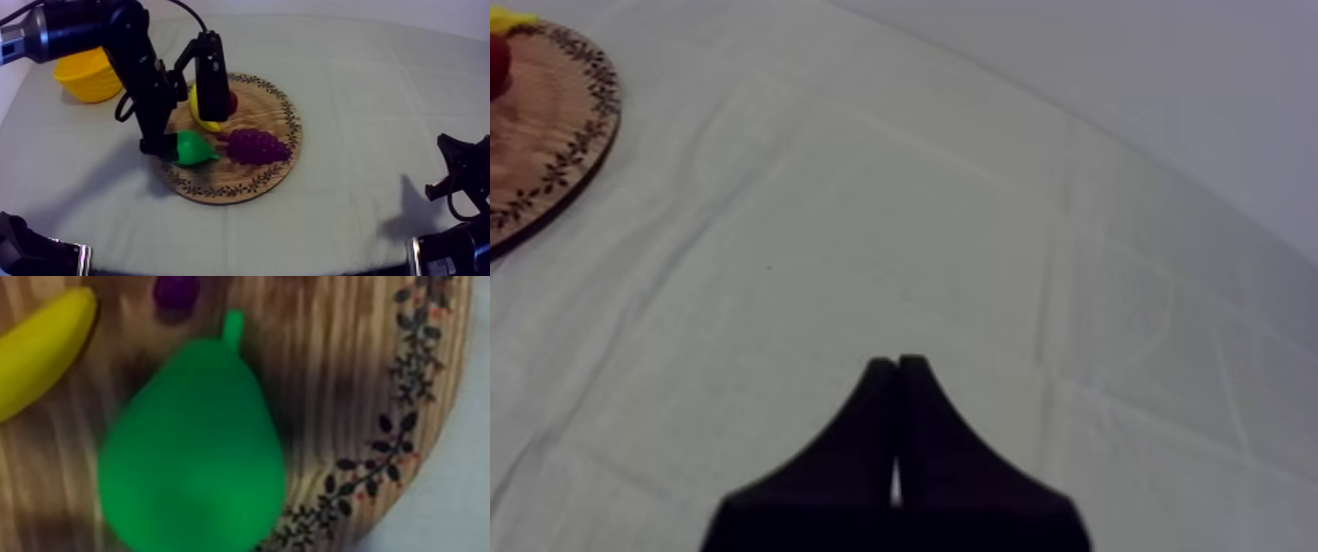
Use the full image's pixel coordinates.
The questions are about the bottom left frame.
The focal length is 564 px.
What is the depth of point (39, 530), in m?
0.257
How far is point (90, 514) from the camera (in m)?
0.257
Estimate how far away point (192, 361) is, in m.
0.206
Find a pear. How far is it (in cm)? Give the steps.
Position in the image: (190, 468)
Endpoints: (98, 478), (274, 424)
Apparent span = √((274 − 98)² + (478 − 424)²) = 184 px
Real span ≈ 6.9 cm
Distance from the camera = focal length × real span ÷ apparent span = 564 × 6.9 ÷ 184 = 21.2 cm
